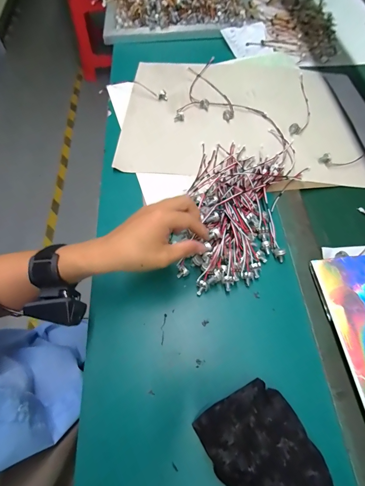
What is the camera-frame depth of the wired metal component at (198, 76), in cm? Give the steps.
Opposite edges: (213, 56), (174, 121)
Physical size across the view: about 17.3 cm
Apparent size = sqrt((213 - 174)^2 + (121 - 56)^2) = 76 px
Focal length: about 260 px
Depth = focal length * physical size / apparent size = 260 * 17.3 / 76 = 59.2 cm
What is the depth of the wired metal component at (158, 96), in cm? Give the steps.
Opposite edges: (111, 84), (167, 100)
Physical size across the view: about 13.3 cm
Apparent size = sqrt((167 - 111)^2 + (100 - 84)^2) = 58 px
Depth = focal length * physical size / apparent size = 260 * 13.3 / 58 = 59.6 cm
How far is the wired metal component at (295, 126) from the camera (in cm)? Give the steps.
Opposite edges: (302, 74), (290, 135)
Physical size across the view: about 13.6 cm
Apparent size = sqrt((302 - 290)^2 + (135 - 74)^2) = 62 px
Depth = focal length * physical size / apparent size = 260 * 13.6 / 62 = 57.0 cm
